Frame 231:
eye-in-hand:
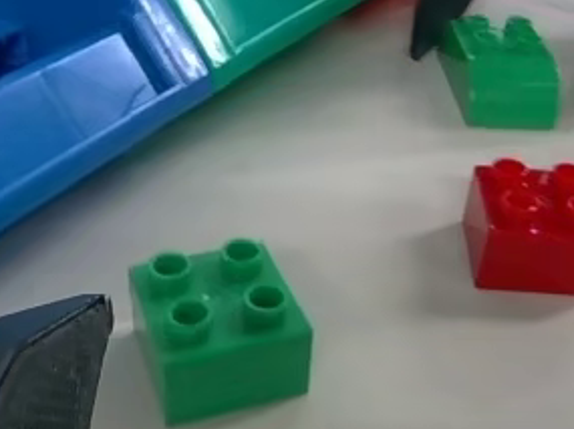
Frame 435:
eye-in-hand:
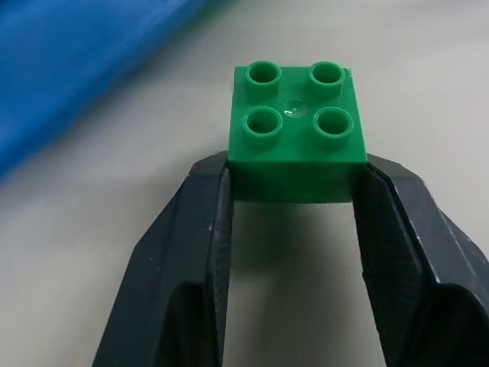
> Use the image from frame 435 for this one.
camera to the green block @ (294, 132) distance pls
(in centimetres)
9.3 cm
